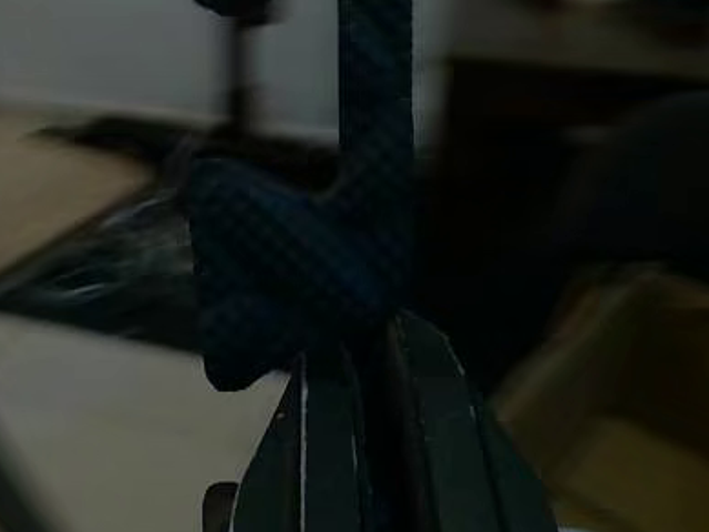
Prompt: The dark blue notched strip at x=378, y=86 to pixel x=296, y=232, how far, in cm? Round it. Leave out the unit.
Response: 2

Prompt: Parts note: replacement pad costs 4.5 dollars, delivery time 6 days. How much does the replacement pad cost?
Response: The replacement pad costs 4.5 dollars.

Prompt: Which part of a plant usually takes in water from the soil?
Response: The roots

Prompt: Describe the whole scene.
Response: This is a dim, blurry indoor view with dark gripper fingers reaching up from the bottom and a dark blue checked piece just beyond them. Behind are a pale surface, a dark flat area with something shiny on it, and an open brown box at the right.

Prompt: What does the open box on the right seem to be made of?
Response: Brown cardboard

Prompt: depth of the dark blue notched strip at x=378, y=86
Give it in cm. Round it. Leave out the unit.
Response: 9

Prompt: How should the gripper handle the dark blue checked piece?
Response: Hold it gently but securely, and move it slowly so it doesn't slip or snag.

